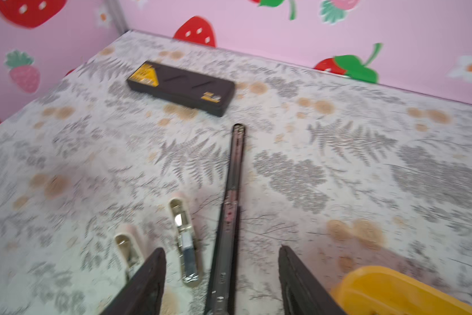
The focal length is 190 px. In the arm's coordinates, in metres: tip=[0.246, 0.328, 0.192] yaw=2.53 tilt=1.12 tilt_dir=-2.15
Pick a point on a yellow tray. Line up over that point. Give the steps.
Yellow tray: pixel (374, 290)
Spot straight below the gripper: (227, 285)
Gap right in the picture ≈ 0.167 m
Gap up in the picture ≈ -0.005 m
Picture right, in the arm's axes = (cos(yaw), sin(yaw)) = (cos(2.53), sin(2.53)) = (-0.819, 0.574)
Picture up, in the arm's axes = (-sin(yaw), cos(yaw)) = (-0.574, -0.819)
Move = gap right × picture right + gap up × picture up = 0.167 × (-0.819, 0.574) + (-0.005) × (-0.574, -0.819) = (-0.134, 0.100) m
Target = tip + move = (0.246, 0.328) + (-0.134, 0.100) = (0.112, 0.428) m
Length of the move = √((-0.134)² + 0.100²) = 0.167 m
Already lined up (within 0.02 m)? 0.167 ≥ 0.02, so no
